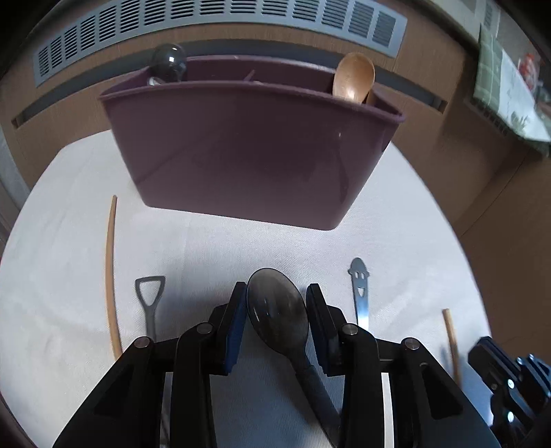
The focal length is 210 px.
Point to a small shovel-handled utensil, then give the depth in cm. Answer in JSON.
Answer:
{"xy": [149, 296], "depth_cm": 11.8}

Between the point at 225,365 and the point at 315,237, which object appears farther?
the point at 315,237

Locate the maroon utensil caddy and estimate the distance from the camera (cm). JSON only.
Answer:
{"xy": [248, 155], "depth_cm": 11.6}

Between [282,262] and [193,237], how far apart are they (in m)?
0.068

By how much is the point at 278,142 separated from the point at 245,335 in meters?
0.111

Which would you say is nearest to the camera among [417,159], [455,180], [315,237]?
[315,237]

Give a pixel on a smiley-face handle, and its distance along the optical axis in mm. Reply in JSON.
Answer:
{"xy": [359, 288], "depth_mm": 141}

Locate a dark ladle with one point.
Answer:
(169, 63)

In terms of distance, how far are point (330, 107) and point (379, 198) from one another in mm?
145

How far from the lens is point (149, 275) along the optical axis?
0.126 metres

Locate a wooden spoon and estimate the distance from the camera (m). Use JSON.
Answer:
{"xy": [354, 77], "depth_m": 0.120}

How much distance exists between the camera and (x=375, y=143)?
10.1 cm

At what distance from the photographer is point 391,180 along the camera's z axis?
230mm

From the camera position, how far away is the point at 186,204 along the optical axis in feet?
0.510

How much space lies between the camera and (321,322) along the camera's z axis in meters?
0.084

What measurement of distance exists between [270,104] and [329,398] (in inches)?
6.35

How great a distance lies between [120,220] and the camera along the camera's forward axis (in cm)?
14.7

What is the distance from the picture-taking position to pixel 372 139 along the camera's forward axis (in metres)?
0.099

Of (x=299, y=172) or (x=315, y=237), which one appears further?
(x=315, y=237)

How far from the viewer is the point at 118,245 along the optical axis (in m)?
0.134

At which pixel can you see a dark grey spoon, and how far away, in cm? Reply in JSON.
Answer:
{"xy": [275, 306], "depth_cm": 11.0}

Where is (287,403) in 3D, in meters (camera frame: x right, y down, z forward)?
(0.006, 0.097, 0.092)

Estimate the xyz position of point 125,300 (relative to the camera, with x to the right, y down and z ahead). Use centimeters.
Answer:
(-10.3, 4.6, 11.2)
